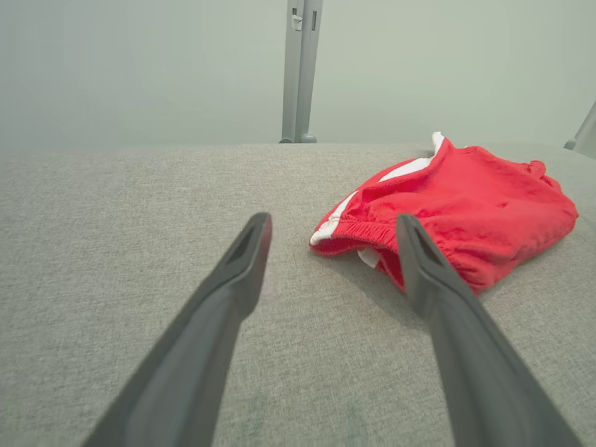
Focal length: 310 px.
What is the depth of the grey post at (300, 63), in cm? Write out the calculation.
Actual size ≈ 6.7 cm
Edges: (285, 63), (315, 64)
Apparent size = √((315 − 285)² + (64 − 63)²) = 30 px
Distance = focal length × actual size ÷ apparent size = 310 × 6.7 ÷ 30 = 69.2 cm
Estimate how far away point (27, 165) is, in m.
0.298
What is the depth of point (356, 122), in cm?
79.2
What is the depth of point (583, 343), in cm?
20.9
